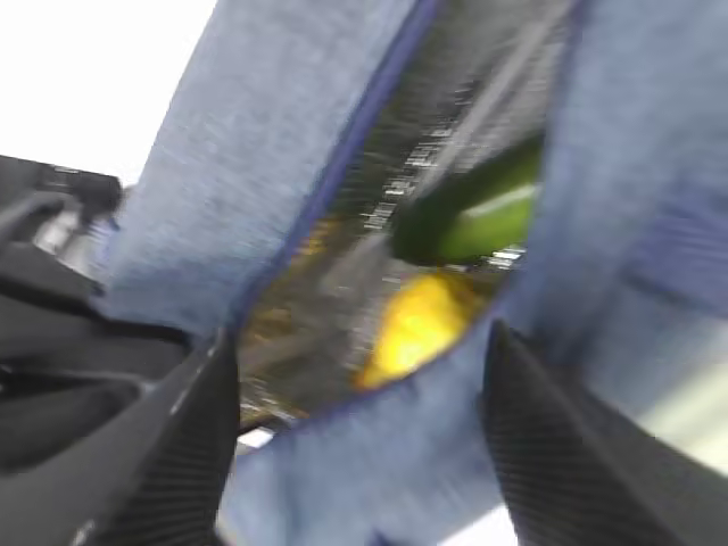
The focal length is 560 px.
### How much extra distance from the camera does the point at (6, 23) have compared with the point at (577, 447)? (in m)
0.441

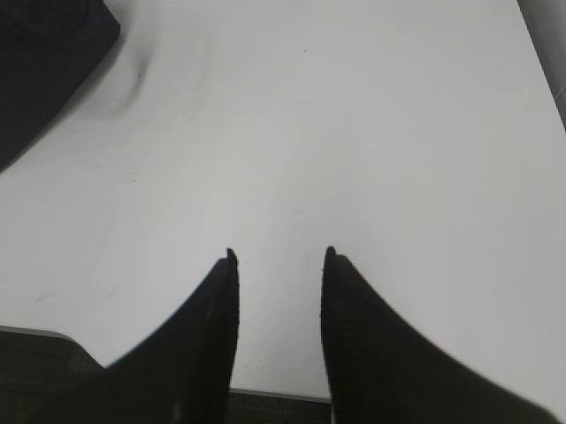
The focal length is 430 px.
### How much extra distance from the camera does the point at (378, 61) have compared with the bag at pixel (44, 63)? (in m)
0.119

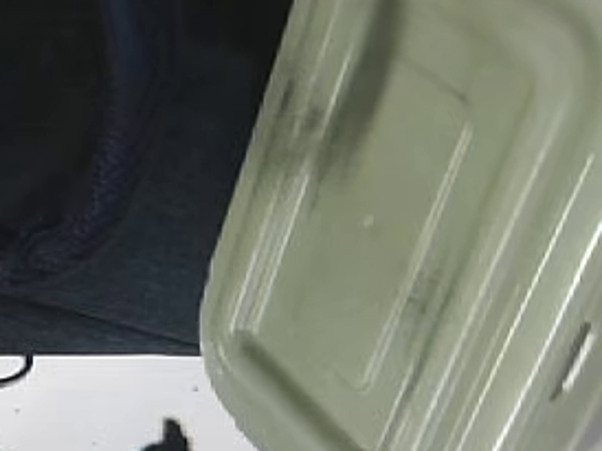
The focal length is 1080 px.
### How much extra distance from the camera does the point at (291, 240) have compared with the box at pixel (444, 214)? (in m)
0.038

